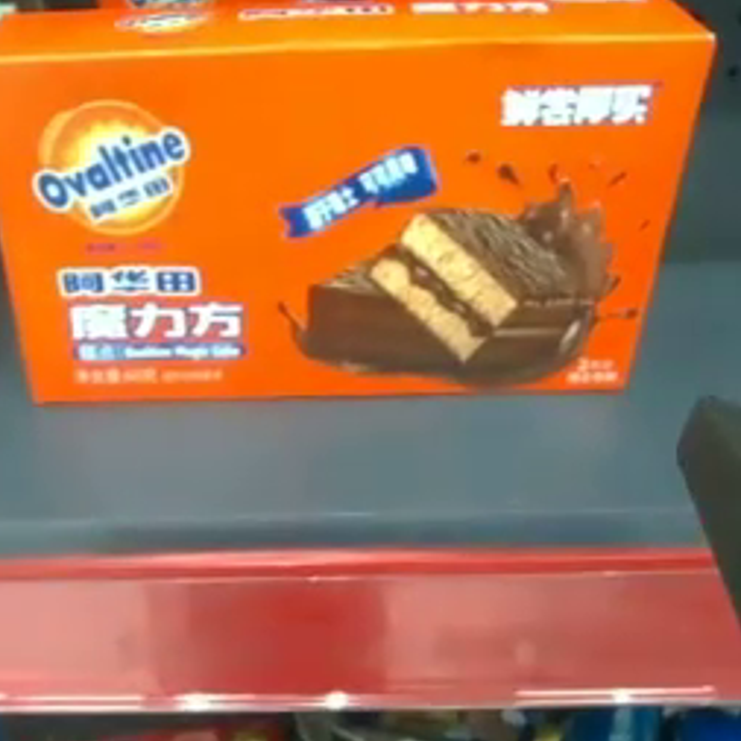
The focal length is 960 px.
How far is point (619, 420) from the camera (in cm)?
26.6
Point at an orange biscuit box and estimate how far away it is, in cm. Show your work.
Position in the image: (332, 197)
Opposite edges: (339, 5), (352, 395)
Size in the image = √((352 - 339)² + (395 - 5)²) = 390 px
Physical size ≈ 10.2 cm
Distance from the camera = focal length · physical size / size in the image = 960 · 10.2 / 390 = 25.1 cm
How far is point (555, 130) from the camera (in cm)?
22.9
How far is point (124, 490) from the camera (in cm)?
25.2
